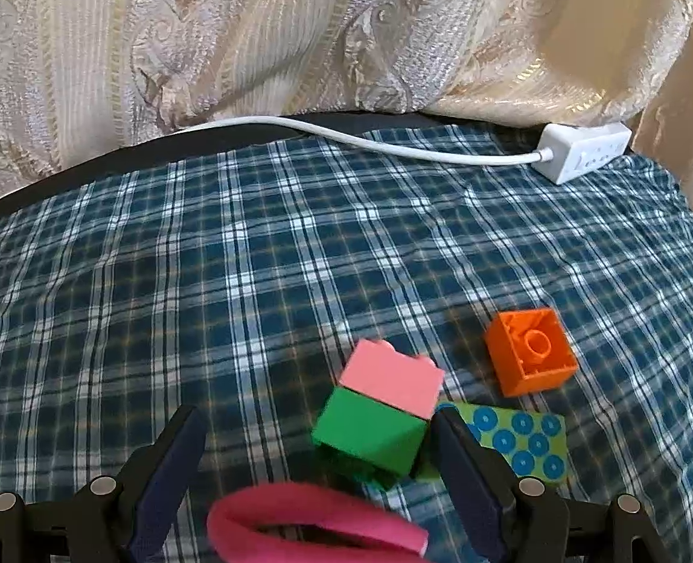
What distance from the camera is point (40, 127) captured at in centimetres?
21.3

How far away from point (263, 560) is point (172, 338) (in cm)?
10.6

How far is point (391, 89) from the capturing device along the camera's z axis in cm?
26.1

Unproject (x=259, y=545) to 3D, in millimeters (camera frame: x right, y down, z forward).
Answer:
(-24, 77, 86)

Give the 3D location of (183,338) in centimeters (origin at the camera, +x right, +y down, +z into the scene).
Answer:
(-7.3, 2.5, 15.4)

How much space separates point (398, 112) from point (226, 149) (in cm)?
14.5

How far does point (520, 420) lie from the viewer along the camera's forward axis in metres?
0.124

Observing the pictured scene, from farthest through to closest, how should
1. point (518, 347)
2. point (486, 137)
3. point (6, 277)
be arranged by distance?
point (486, 137) → point (6, 277) → point (518, 347)

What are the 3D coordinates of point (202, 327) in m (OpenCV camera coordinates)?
(-0.065, 0.020, 0.159)

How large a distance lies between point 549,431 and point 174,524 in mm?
145

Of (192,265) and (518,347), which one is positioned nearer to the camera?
(518,347)

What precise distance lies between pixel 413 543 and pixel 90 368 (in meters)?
0.153

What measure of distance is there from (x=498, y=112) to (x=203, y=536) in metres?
0.345

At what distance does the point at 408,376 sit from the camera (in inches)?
4.62

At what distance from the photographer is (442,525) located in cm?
11.0

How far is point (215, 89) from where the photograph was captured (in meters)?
0.247

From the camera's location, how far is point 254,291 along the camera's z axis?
17.5 cm

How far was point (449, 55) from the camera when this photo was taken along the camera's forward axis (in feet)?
0.746

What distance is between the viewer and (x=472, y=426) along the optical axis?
0.122 meters

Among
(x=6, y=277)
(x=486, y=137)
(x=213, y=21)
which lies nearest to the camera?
(x=6, y=277)

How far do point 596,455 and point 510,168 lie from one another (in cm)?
22.4

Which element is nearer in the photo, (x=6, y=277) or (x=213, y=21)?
(x=6, y=277)

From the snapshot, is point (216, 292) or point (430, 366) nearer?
point (430, 366)
